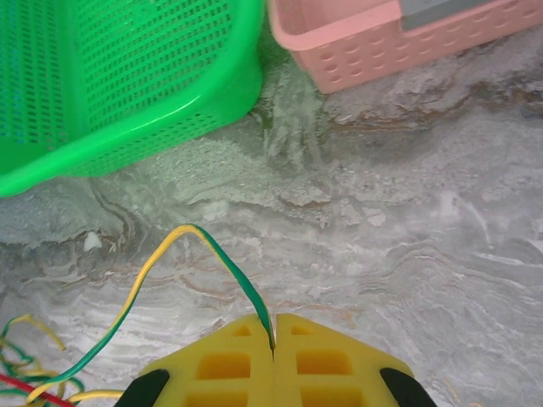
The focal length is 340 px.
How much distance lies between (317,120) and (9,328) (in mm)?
362

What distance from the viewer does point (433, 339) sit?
210mm

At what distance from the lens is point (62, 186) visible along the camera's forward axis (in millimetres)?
344

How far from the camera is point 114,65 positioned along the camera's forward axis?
33.8 centimetres

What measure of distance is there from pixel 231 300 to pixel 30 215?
0.814 feet

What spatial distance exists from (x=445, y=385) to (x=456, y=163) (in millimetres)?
138

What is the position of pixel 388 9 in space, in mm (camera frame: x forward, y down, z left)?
(166, -96, -57)

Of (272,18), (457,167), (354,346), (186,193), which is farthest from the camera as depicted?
(186,193)

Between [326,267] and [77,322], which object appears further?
[77,322]

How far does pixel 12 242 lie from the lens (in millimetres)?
357

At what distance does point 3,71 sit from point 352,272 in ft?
1.120

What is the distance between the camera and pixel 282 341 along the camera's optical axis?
0.075 metres

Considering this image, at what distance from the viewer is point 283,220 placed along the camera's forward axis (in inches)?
10.08

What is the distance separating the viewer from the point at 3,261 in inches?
14.02

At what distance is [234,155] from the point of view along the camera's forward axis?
0.919 feet

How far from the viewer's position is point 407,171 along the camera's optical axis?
0.231 m

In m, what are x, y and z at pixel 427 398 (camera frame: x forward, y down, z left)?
(0.055, 0.032, -0.025)

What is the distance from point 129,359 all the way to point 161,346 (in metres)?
0.035

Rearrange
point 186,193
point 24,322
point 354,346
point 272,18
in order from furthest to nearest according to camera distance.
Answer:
point 24,322, point 186,193, point 272,18, point 354,346

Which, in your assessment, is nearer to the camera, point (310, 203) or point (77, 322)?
point (310, 203)

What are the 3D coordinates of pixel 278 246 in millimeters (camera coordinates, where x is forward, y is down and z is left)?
(255, 32, -5)

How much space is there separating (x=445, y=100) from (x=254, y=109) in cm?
14.2

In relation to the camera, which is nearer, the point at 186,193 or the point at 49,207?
the point at 186,193
